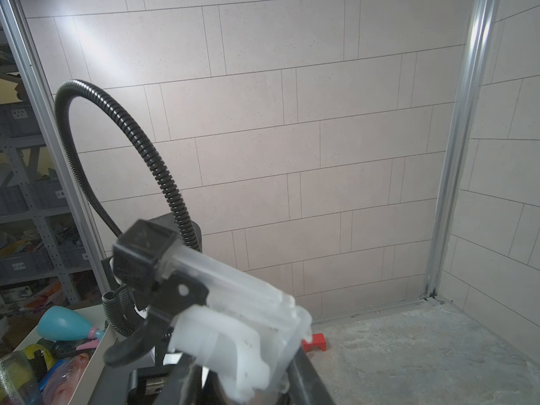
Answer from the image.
Q: Looking at this photo, would you say the surface at (501, 228) is nearer to the camera than the surface at (483, 384)? Answer in JSON.
A: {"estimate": false}
Q: does the surface at (457, 219) exceed 400 millimeters in distance from the camera
Answer in JSON.
A: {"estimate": true}
Q: I'd like the distance from the camera to the surface at (198, 356). Use mm. A rough figure will do. Answer in JSON.
A: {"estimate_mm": 67}
Q: Is the surface at (442, 185) more remote from the camera than the surface at (505, 223)? Answer in JSON.
A: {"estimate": true}
Q: how far away is the surface at (345, 344) from the camera in this shot
Use mm. A rough figure will do. Answer in JSON.
A: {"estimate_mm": 631}
Q: I need the actual distance from the surface at (345, 344) to the surface at (483, 384), not the on-screen one. Use mm. A rough figure will do. Answer in JSON.
A: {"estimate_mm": 276}
